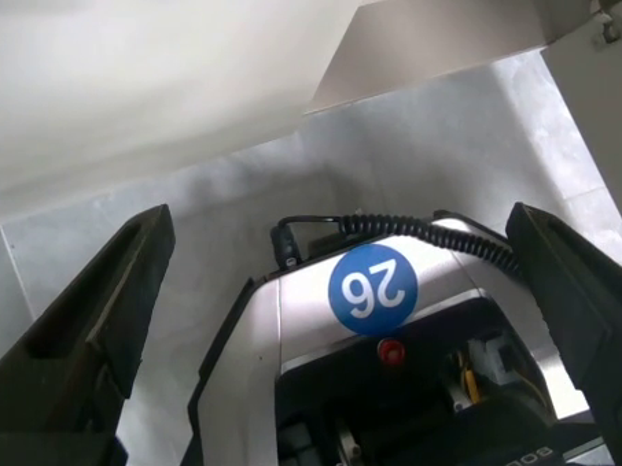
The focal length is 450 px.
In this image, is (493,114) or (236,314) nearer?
(236,314)

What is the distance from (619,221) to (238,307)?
72.4 cm

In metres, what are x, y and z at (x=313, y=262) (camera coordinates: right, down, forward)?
(0.004, 0.030, 0.458)

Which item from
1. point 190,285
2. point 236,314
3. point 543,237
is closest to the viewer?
point 543,237

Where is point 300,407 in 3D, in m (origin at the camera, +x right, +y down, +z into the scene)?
(-0.011, 0.188, 0.474)

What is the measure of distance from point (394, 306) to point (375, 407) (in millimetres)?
117

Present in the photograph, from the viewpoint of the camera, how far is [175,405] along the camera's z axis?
0.680 m

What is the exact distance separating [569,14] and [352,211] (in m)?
0.401

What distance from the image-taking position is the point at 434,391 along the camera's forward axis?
1.626 ft

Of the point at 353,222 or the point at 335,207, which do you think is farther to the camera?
the point at 335,207

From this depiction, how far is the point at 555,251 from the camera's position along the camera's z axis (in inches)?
4.37

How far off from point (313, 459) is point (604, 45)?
0.618m

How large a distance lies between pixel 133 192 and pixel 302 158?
0.246m

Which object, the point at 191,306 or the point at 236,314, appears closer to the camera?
the point at 236,314

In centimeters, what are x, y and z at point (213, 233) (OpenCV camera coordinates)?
(-14.0, 0.1, 65.2)

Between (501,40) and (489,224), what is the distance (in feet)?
0.940

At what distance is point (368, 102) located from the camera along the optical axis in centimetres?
67.6

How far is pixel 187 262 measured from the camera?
0.648 metres

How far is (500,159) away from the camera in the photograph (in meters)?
0.742

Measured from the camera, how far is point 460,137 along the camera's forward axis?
72.0 cm

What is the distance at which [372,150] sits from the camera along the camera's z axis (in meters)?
0.690

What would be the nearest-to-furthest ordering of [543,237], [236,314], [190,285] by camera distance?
[543,237], [236,314], [190,285]

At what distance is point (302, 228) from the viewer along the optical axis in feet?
1.615
